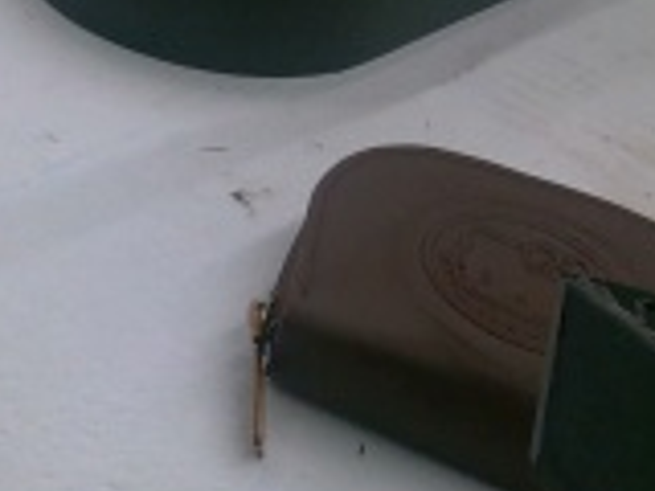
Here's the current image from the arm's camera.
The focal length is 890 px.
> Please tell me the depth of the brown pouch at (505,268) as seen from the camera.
The camera sees the brown pouch at (505,268) at a depth of 21.4 cm.
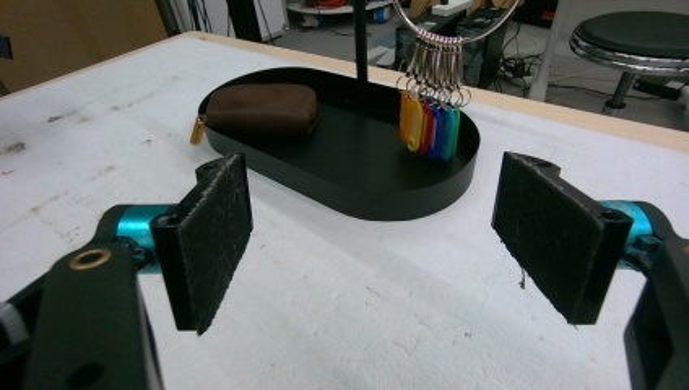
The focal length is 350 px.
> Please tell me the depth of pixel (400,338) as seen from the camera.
The camera sees pixel (400,338) at a depth of 19.8 cm.
